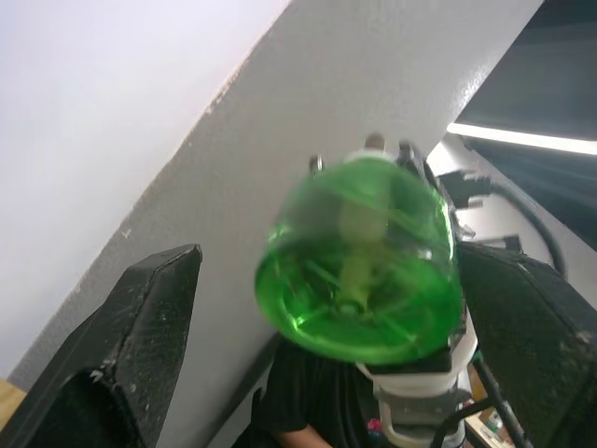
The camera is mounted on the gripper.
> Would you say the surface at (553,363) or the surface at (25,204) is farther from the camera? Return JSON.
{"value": "surface at (25,204)"}
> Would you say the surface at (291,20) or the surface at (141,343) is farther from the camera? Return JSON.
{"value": "surface at (291,20)"}
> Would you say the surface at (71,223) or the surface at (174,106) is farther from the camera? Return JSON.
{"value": "surface at (174,106)"}
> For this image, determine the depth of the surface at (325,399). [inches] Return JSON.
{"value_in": 34.3}
